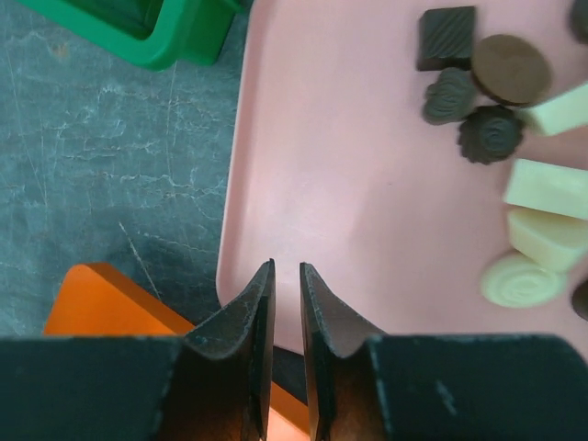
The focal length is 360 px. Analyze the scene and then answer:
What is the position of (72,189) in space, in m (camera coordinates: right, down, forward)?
(-0.173, -0.025, 0.280)

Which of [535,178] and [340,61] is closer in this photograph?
[535,178]

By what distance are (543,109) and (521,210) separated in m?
0.047

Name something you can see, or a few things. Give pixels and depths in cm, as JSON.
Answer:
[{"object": "pink tray", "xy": [349, 165], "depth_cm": 20.5}]

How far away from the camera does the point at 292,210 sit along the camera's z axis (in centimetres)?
21.9

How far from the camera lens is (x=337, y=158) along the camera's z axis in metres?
0.207

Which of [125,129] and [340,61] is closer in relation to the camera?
[340,61]

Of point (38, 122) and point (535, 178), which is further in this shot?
point (38, 122)

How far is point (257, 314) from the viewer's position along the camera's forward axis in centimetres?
9.3

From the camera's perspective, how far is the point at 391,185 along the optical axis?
7.84 inches

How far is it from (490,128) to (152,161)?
20.8cm

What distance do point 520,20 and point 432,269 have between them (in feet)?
0.418

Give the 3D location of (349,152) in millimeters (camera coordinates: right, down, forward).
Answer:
(33, -39, 205)

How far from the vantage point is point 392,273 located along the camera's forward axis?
0.204 m

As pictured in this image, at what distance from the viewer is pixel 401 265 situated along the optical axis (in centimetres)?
20.2

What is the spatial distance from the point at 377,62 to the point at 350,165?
0.057 metres

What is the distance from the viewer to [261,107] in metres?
0.217

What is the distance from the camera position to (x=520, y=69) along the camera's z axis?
15.9cm
